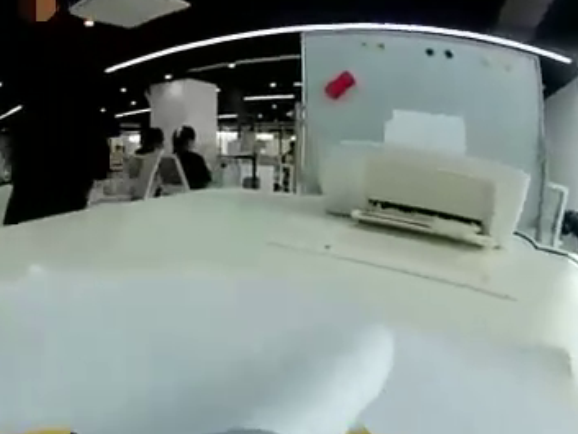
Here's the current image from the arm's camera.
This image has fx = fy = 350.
Operator: Pick the farther one: point (225, 261) or point (280, 307). Tell me briefly.
Robot: As for point (225, 261) and point (280, 307), the farther away is point (225, 261).
Operator: Estimate the real-world distance between point (383, 146) and point (99, 408). No need to be exact. Tell me briefly.
Robot: From point (383, 146) to point (99, 408) it is 24 inches.
Operator: what is the distance from camera to point (2, 85) minus the distance to point (48, 367)
No need to be exact. Tell me briefly.
Robot: Relative to point (48, 367), point (2, 85) is further back by 139 inches.
Operator: How far away from the viewer does point (470, 169) sit? No need to be exact. Tell me briefly.
Robot: Point (470, 169) appears at a camera distance of 22 inches.
